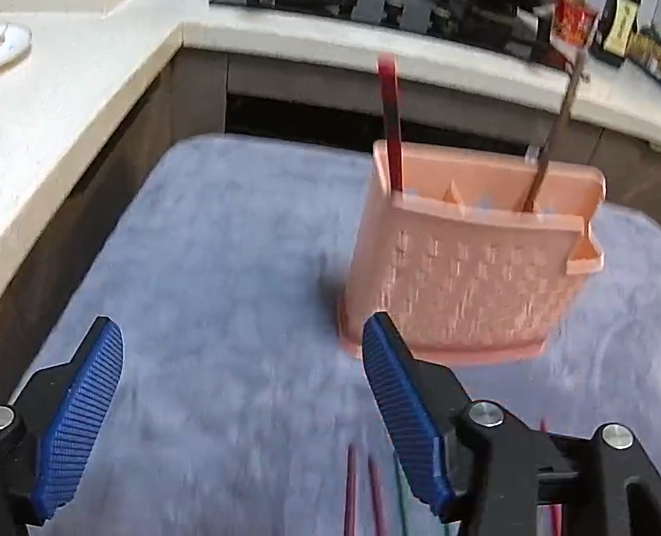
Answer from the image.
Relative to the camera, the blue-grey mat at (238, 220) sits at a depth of 44.0 centimeters.
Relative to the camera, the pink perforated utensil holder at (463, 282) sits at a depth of 30.2 centimeters.
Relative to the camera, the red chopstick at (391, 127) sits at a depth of 21.8 centimeters.
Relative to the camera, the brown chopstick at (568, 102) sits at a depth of 29.5 centimeters.
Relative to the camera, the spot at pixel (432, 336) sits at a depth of 34.3 centimeters.
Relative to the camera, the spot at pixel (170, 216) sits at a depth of 42.7 centimeters.
